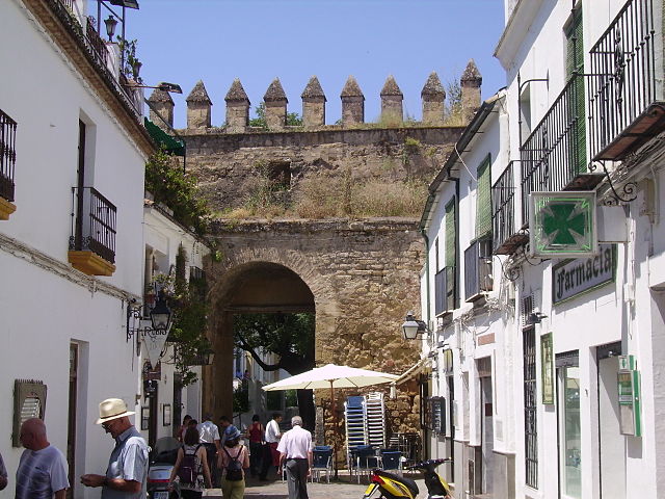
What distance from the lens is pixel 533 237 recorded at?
7887mm

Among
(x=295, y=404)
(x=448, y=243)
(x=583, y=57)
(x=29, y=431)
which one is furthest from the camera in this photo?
(x=295, y=404)

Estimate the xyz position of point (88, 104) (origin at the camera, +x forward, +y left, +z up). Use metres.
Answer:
(12.78, 3.11, 1.85)

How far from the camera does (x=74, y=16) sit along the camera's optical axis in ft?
39.8

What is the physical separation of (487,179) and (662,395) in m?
6.63

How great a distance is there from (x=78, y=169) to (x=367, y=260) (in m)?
11.0

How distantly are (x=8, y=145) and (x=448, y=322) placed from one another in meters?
9.81

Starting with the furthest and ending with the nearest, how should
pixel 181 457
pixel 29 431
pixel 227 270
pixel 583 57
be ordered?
pixel 227 270, pixel 181 457, pixel 583 57, pixel 29 431

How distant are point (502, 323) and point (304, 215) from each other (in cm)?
1146

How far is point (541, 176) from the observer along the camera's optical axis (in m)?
9.69

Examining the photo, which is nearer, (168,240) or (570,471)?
(570,471)

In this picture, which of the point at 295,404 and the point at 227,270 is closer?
the point at 227,270

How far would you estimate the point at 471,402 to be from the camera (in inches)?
582

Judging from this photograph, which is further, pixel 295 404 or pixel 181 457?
pixel 295 404

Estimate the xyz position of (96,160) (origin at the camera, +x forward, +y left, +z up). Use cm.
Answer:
(1311, 309, 116)

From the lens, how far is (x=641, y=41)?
6535 mm

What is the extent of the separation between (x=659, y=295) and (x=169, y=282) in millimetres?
12383

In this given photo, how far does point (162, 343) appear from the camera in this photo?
678 inches

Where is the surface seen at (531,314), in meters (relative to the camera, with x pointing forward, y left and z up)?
(10.59, -2.10, -0.69)

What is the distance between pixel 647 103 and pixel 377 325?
54.3ft

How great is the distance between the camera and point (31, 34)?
405 inches

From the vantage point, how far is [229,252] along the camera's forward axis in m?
23.0

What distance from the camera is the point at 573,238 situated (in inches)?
307
